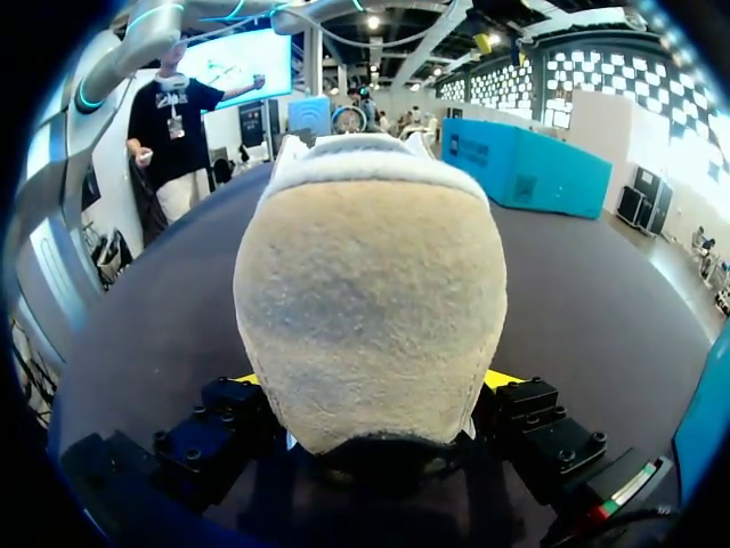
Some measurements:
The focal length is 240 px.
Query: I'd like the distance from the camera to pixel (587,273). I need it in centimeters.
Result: 20.9
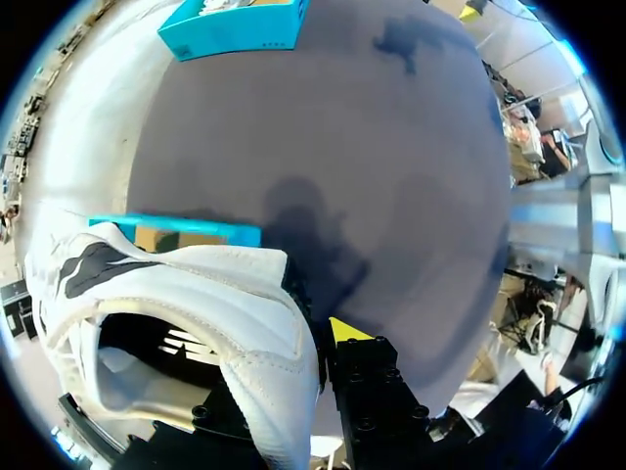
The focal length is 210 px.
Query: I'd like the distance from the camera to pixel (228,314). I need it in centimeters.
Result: 6.7
